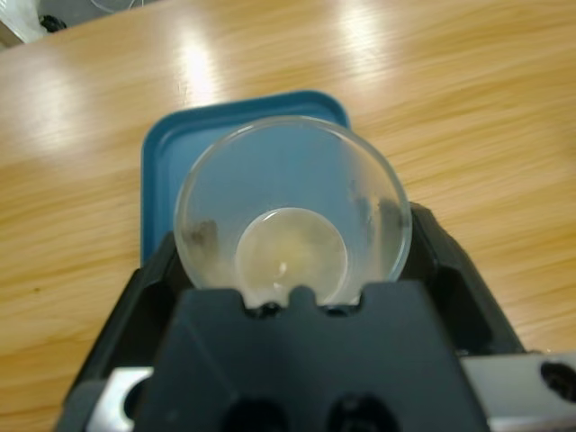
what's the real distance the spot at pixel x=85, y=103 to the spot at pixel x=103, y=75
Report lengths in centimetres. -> 3.4 centimetres
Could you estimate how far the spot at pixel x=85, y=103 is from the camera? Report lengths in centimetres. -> 25.2 centimetres
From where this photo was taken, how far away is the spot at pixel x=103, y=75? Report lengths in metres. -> 0.259 metres
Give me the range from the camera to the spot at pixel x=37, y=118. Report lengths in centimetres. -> 25.3 centimetres
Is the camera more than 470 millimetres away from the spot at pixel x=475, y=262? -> Nope
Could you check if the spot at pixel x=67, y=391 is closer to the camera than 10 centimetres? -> Nope
